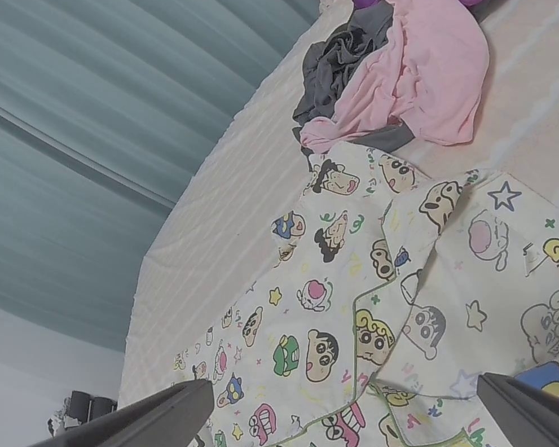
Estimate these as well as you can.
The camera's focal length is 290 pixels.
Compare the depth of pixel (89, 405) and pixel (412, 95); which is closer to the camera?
pixel (412, 95)

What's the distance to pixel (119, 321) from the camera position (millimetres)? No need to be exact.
2183

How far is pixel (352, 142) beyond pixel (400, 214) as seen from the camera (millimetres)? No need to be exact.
115

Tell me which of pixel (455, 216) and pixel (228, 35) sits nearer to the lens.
pixel (455, 216)

